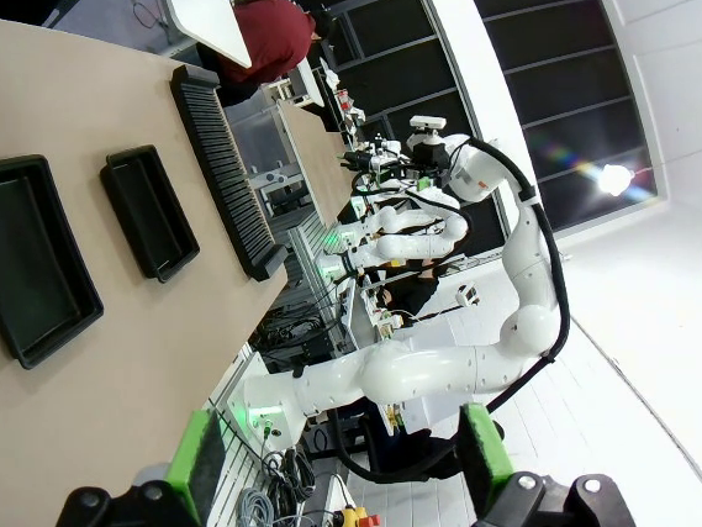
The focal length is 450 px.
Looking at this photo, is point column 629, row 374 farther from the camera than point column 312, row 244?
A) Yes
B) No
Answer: A
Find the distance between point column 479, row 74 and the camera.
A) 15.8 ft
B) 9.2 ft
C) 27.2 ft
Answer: A
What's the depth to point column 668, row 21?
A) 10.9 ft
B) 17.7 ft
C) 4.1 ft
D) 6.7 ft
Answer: A
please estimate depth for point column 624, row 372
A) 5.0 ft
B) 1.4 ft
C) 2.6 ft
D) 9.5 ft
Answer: D
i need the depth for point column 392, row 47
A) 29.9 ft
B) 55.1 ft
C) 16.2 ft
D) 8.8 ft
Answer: C
